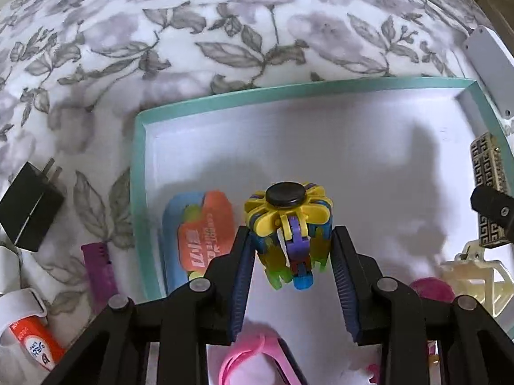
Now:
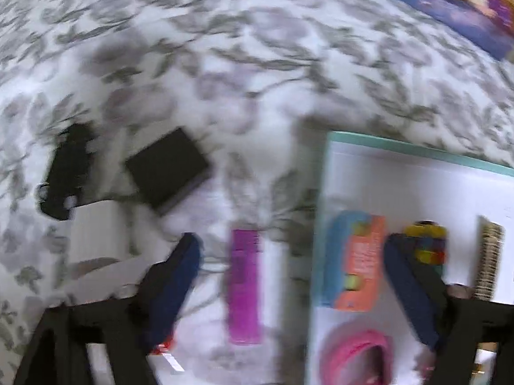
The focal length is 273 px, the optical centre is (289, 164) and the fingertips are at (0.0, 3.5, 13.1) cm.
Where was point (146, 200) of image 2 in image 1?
[11, 239]
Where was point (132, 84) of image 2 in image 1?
[8, 138]
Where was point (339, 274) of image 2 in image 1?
[177, 273]
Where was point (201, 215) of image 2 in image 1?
[63, 238]
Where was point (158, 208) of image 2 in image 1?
[17, 243]
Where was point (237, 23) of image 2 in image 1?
[78, 46]
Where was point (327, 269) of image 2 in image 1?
[165, 270]
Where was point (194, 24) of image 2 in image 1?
[45, 63]
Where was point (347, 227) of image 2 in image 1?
[177, 216]
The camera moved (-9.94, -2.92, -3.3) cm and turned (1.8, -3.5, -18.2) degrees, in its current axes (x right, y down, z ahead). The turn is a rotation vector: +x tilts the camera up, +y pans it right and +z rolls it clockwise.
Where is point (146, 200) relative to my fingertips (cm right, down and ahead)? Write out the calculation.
Same point in image 1: (11, 239)
Lens distortion: too large to triangulate
Estimated depth ~ 14.6 cm
Right of the camera ~ -8.5 cm
Down from the camera ~ 2.2 cm
From the fingertips = (right, down, depth) - fingertips = (-8.5, 2.2, 14.6) - (0.0, 3.5, 13.1) = (-8.5, -1.3, 1.5) cm
Between the fingers? no
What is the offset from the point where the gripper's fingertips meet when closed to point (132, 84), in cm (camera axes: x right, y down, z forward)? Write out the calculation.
Same point in image 1: (8, 138)
Lens distortion: too large to triangulate
Estimated depth ~ 19.9 cm
Right of the camera ~ -13.5 cm
Down from the camera ~ -6.9 cm
From the fingertips = (right, down, depth) - fingertips = (-13.5, -6.9, 19.9) - (0.0, 3.5, 13.1) = (-13.5, -10.4, 6.8) cm
Between the fingers? no
